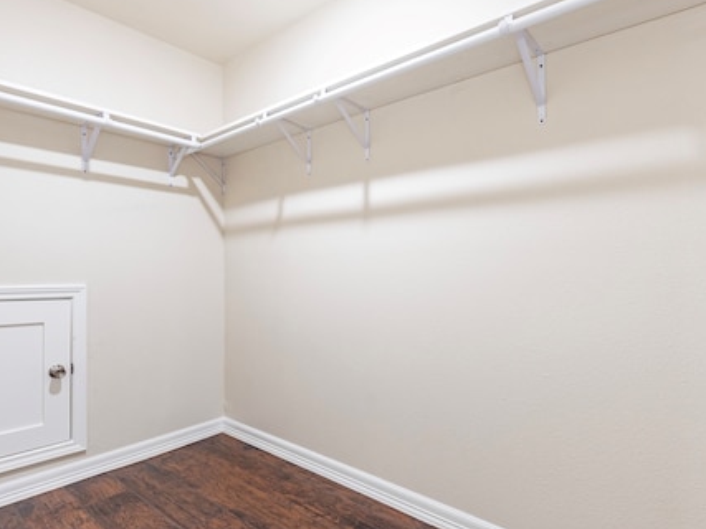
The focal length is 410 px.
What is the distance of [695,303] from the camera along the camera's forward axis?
3.66ft

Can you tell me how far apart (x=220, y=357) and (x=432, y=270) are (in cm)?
171

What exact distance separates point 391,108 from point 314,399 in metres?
1.50

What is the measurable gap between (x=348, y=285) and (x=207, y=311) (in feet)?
3.75

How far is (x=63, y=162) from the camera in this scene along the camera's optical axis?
214 centimetres

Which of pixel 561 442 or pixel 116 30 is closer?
pixel 561 442

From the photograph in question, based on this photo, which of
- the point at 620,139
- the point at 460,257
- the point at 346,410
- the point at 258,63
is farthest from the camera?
the point at 258,63

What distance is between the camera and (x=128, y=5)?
2.19 m

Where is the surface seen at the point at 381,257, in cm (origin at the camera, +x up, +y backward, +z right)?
(3, -189, 14)

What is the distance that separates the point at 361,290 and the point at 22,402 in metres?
1.67

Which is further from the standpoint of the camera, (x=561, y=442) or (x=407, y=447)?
(x=407, y=447)

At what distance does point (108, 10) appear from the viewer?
7.35 feet

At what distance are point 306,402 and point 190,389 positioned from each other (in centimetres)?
84

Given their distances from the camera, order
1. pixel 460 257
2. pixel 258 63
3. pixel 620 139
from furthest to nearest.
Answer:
1. pixel 258 63
2. pixel 460 257
3. pixel 620 139

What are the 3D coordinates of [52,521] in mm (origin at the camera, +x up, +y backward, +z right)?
(-1084, -1779, -1254)

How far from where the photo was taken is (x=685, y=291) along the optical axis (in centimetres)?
113

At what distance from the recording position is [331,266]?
2108mm

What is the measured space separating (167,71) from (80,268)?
1249 millimetres

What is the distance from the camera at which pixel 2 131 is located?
1.97 metres

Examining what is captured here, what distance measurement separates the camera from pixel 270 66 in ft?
7.99

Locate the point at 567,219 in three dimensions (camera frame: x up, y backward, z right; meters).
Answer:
(0.15, -1.36, 0.74)

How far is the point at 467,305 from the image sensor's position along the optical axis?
1586 mm
